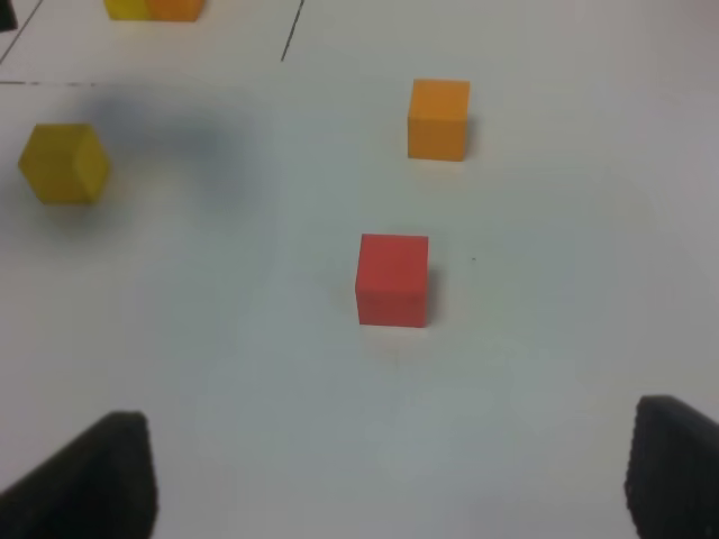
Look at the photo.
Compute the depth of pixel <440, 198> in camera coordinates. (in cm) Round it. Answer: about 48 cm
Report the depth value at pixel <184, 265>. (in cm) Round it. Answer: about 45 cm
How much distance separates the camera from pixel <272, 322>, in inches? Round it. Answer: about 16 in
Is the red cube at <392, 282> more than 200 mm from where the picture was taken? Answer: yep
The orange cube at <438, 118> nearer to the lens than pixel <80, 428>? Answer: nope
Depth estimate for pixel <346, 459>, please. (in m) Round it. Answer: about 0.36 m
